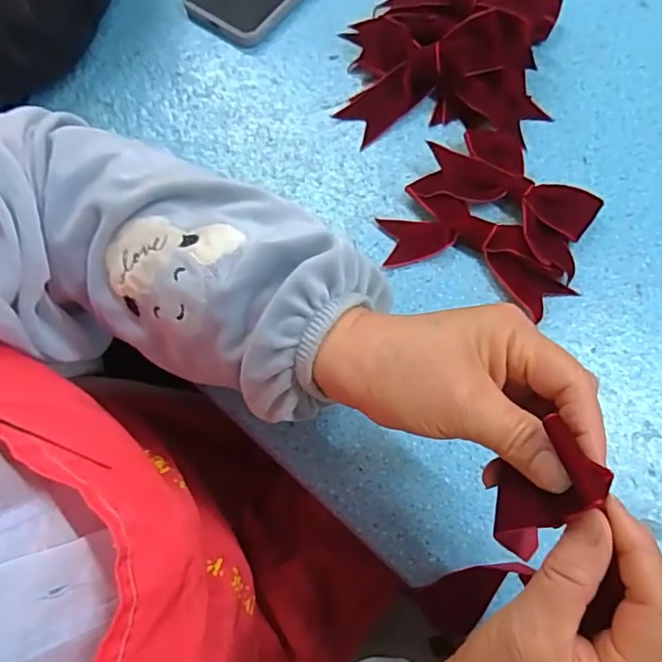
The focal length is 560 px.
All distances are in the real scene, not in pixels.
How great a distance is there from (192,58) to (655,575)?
50.6 cm

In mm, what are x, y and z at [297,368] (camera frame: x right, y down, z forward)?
(-13, 18, 259)

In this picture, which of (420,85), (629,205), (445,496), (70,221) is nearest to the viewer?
(70,221)

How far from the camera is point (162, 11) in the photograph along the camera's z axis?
53.3cm

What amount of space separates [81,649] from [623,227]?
41.3cm

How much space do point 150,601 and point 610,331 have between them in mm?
320

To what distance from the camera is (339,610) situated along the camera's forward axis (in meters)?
0.40

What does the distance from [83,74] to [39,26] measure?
0.05 metres

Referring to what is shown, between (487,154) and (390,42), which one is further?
(390,42)

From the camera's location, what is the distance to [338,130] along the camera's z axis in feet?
1.51

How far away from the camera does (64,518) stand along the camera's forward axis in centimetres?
25.0

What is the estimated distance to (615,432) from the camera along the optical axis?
0.34 meters

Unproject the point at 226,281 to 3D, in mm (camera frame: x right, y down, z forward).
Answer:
(-44, -21, 262)

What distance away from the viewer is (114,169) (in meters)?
0.30

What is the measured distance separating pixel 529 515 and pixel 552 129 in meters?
0.34

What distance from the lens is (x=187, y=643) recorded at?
26.3cm

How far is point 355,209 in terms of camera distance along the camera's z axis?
0.43 m

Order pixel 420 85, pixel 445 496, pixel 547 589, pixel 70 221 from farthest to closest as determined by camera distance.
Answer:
pixel 420 85
pixel 445 496
pixel 70 221
pixel 547 589

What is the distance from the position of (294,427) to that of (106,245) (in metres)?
0.15

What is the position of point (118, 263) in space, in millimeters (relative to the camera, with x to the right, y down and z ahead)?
(-98, -30, 292)

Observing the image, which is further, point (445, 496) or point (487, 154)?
point (487, 154)

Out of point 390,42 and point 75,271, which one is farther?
point 390,42

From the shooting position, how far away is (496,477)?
0.24m
